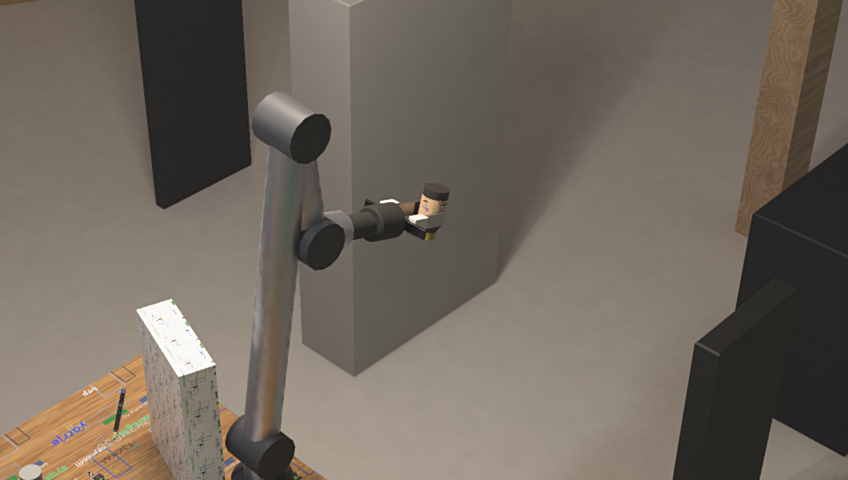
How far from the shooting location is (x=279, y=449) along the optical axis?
231.7 cm

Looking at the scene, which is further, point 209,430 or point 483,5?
point 483,5

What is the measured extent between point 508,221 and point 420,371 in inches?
28.38

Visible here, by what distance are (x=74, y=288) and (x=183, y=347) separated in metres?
1.778

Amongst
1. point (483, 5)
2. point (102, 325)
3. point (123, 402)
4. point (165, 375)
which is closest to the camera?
point (165, 375)

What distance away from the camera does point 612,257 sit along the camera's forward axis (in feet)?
13.453

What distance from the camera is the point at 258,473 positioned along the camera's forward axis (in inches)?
90.81

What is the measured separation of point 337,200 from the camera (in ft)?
11.106

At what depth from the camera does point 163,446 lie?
243.4cm

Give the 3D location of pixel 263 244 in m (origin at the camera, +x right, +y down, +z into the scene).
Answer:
(-0.237, 0.007, 2.147)

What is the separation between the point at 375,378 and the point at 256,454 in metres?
1.369

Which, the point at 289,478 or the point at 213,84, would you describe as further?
the point at 213,84

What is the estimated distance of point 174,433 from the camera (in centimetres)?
233.3

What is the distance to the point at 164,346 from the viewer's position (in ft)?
7.412

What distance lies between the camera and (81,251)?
4079mm

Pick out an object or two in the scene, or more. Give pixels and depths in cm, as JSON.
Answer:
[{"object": "box", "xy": [181, 394], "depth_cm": 222.4}]

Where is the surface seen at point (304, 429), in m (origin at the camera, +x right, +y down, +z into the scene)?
(-0.289, 0.458, 3.504)

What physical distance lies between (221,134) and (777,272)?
5.728 ft
